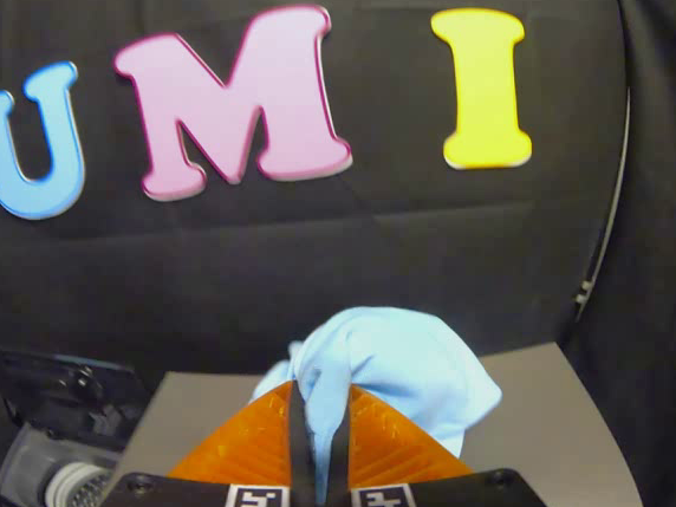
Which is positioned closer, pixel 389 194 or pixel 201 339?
pixel 389 194

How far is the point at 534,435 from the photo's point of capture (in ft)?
0.91

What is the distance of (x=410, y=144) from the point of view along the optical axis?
0.57m

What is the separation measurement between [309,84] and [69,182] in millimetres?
469

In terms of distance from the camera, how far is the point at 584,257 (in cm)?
68.5

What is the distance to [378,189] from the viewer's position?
605mm

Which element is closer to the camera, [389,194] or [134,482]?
[134,482]

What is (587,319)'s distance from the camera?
2.454ft

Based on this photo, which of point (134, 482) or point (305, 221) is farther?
point (305, 221)

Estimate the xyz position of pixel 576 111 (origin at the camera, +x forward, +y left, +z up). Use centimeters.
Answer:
(54.3, -42.3, 27.4)

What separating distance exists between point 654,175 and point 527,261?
317 mm

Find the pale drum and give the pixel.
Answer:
[78,493]

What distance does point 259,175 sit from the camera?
1.918ft

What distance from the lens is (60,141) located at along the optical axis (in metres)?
0.53

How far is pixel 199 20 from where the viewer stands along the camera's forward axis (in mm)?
460

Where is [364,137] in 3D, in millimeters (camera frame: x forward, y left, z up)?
(565, -42, 201)

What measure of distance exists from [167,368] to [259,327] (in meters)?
0.26

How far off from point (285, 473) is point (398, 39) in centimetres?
60.2
